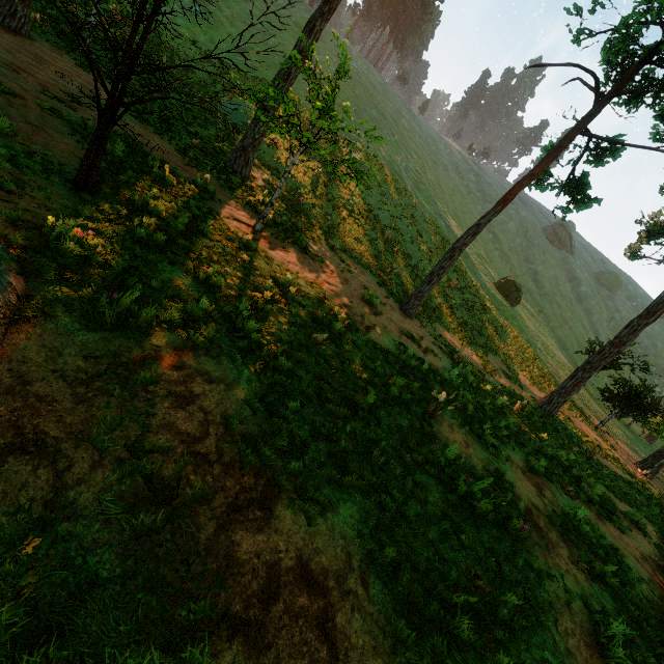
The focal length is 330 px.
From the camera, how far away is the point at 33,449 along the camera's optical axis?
274 cm

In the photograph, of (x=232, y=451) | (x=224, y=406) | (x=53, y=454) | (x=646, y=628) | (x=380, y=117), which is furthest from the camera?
(x=380, y=117)

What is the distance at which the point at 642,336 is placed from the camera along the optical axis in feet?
245

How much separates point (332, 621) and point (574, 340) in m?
71.6

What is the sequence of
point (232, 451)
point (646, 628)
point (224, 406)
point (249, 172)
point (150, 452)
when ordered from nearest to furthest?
point (150, 452)
point (232, 451)
point (224, 406)
point (646, 628)
point (249, 172)

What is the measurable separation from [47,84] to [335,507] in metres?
12.9

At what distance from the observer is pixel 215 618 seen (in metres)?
2.68

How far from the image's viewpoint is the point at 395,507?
14.9 ft

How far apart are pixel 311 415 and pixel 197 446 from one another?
6.33 feet

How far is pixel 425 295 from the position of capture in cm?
1573

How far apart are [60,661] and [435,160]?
81926 millimetres

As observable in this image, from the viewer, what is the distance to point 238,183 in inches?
525

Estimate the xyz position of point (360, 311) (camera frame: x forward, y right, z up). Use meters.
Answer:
(10.53, 0.91, 0.64)

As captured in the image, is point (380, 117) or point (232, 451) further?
point (380, 117)

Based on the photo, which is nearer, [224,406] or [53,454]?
[53,454]

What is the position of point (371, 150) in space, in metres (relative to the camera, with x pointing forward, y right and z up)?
(36.25, 4.36, 19.77)

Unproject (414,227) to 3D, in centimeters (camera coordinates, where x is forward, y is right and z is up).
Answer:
(3073, 764, 965)

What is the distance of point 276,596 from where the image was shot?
120 inches

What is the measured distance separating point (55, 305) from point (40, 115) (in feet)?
20.8

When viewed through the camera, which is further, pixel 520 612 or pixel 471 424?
pixel 471 424

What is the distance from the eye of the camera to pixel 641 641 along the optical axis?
5.48m

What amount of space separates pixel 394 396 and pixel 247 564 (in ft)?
14.9

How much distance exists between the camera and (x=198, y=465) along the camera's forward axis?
3410 mm
